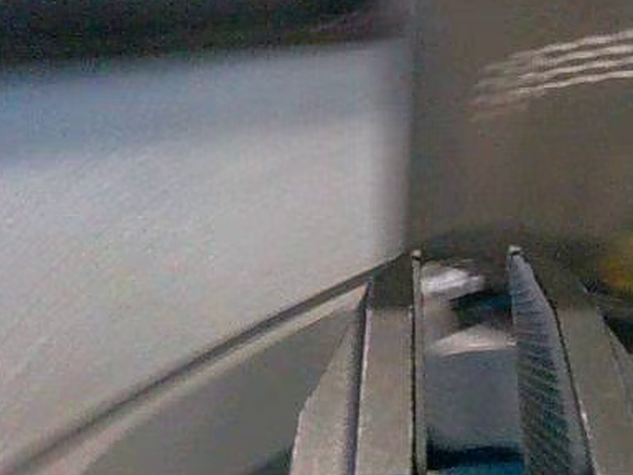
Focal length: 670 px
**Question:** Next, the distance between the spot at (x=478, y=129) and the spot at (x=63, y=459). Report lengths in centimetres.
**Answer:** 27.2 centimetres or so.

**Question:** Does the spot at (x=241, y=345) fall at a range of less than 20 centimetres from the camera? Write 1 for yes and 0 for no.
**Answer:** 0

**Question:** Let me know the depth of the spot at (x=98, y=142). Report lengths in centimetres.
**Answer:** Depth: 52.4 centimetres.

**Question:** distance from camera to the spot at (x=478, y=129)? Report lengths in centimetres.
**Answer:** Estimated at 37.1 centimetres.

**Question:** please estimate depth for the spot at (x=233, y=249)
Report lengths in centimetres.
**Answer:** The camera is 61.5 centimetres from the spot at (x=233, y=249).

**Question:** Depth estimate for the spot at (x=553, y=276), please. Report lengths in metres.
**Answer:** About 0.093 metres from the camera.

